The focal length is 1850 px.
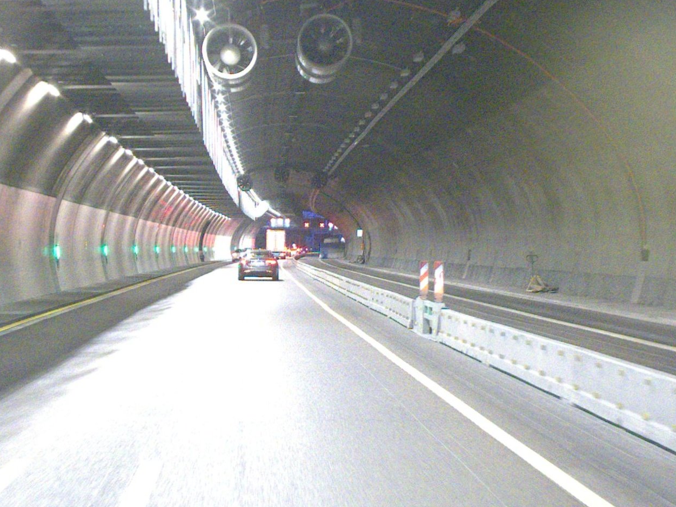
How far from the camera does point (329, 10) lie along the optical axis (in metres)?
52.6

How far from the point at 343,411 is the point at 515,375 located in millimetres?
5199

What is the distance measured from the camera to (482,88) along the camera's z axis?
203ft

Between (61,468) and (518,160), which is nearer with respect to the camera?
(61,468)

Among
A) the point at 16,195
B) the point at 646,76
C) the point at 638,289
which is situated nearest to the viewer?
the point at 646,76

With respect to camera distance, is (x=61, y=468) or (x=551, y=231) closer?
(x=61, y=468)

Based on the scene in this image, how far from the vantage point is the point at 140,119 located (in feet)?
180

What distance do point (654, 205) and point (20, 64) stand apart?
20.2m

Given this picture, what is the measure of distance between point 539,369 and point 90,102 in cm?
2956

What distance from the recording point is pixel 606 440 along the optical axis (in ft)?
47.8

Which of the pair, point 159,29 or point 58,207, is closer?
point 159,29

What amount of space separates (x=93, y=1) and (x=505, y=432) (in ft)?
50.4

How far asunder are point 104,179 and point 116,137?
18.9 ft

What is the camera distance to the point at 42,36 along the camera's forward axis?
3589 cm

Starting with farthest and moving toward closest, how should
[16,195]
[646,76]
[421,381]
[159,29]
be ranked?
[16,195] → [646,76] → [159,29] → [421,381]

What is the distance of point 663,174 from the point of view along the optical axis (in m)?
47.9

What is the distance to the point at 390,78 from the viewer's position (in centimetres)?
7009

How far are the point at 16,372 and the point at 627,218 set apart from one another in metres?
34.8

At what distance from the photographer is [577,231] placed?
6290cm

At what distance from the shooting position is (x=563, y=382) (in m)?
19.3

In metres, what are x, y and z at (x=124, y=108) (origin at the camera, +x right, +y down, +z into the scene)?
(-5.83, -3.92, 50.44)

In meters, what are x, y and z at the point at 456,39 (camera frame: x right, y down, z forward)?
(3.40, -6.07, 53.17)

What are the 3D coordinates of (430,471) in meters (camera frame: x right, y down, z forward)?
(0.62, 1.46, 12.50)
